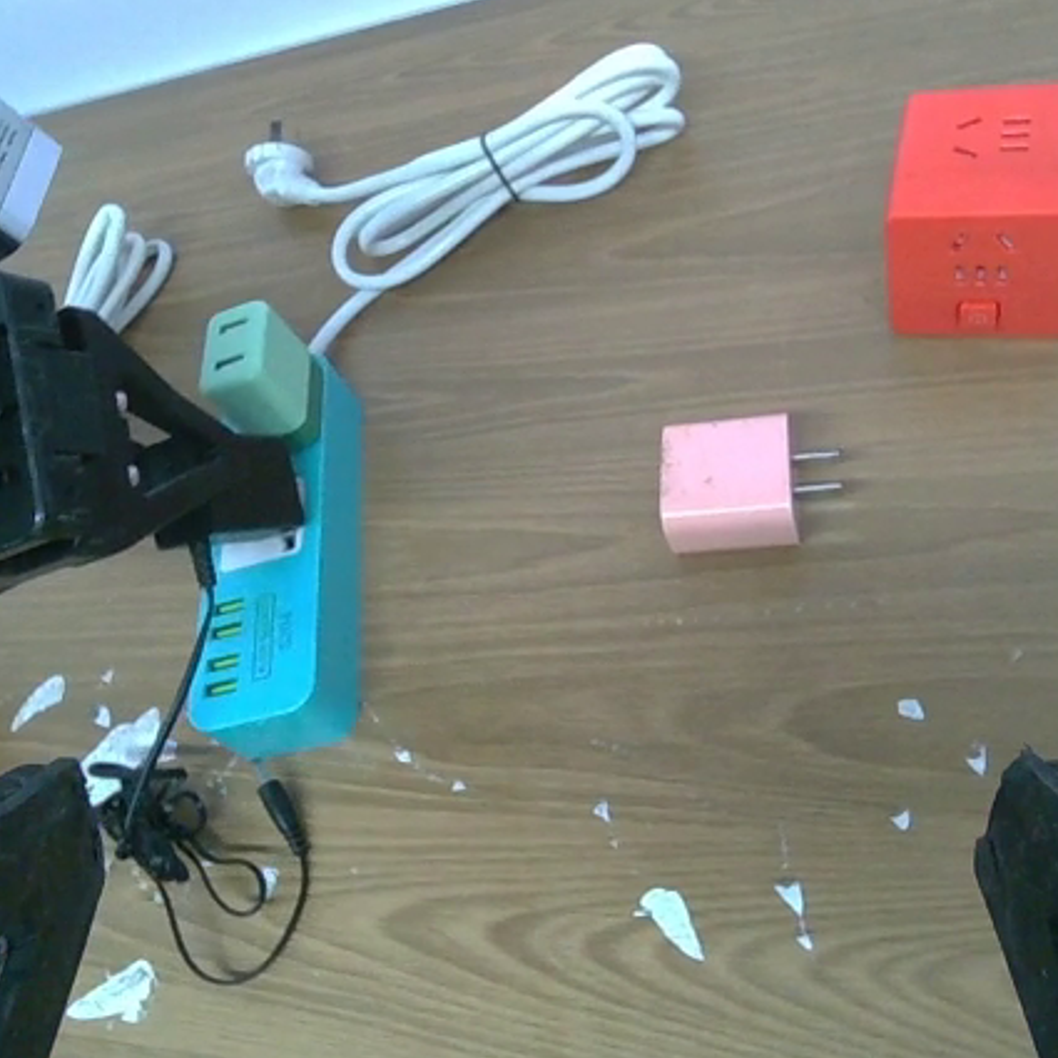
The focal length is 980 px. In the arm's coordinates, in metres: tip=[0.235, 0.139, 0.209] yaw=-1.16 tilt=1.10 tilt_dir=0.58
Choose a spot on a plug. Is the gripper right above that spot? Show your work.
Plug: at (725, 496)
Where the gripper would land: (801, 1028)
Offset right in the image ≈ 0.003 m
Offset up in the image ≈ 0.146 m
Image right, in the arm's axes = (cos(yaw), sin(yaw)) = (cos(-1.16), sin(-1.16)) = (0.399, -0.917)
Image up, in the arm's axes = (-sin(yaw), cos(yaw)) = (0.917, 0.399)
Move = offset right × image right + offset up × image up = 0.003 × (0.399, -0.917) + 0.146 × (0.917, 0.399) = (0.135, 0.056) m
Target = tip + move = (0.235, 0.139) + (0.135, 0.056) = (0.370, 0.195) m
Distance to move = √(0.135² + 0.056²) = 0.146 m
Lined up (within 0.02 m)? 0.146 ≥ 0.02, so no
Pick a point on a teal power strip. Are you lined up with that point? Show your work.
Teal power strip: at (277, 670)
Where the gripper would land: (801, 1028)
Offset right in the image ≈ -0.152 m
Offset up in the image ≈ 0.110 m
Image right, in the arm's axes = (cos(yaw), sin(yaw)) = (cos(-1.16), sin(-1.16)) = (0.399, -0.917)
Image up, in the arm's axes = (-sin(yaw), cos(yaw)) = (0.917, 0.399)
Move = offset right × image right + offset up × image up = -0.152 × (0.399, -0.917) + 0.110 × (0.917, 0.399) = (0.040, 0.183) m
Target = tip + move = (0.235, 0.139) + (0.040, 0.183) = (0.275, 0.322) m
Distance to move = √(0.040² + 0.183²) = 0.187 m
Lined up (within 0.02 m)? 0.187 ≥ 0.02, so no
